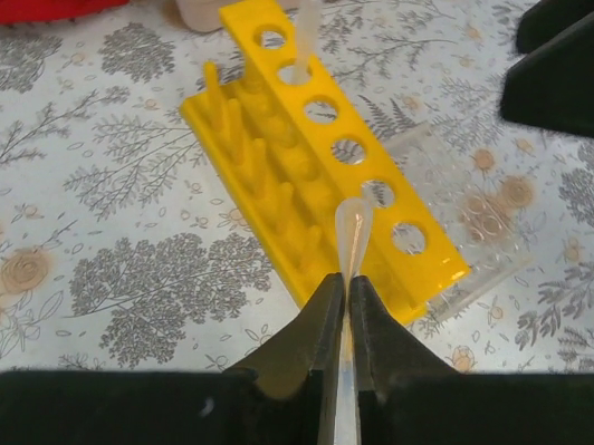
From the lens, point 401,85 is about 42.3 cm away.
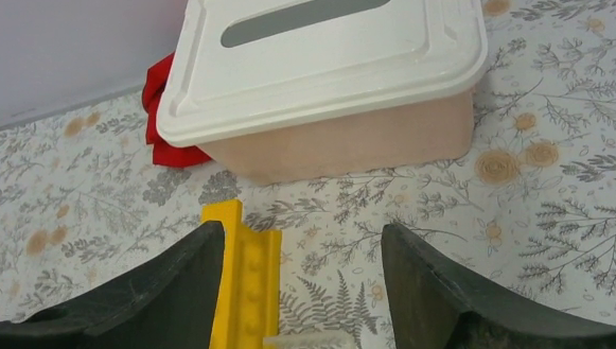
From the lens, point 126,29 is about 64.3 cm away.
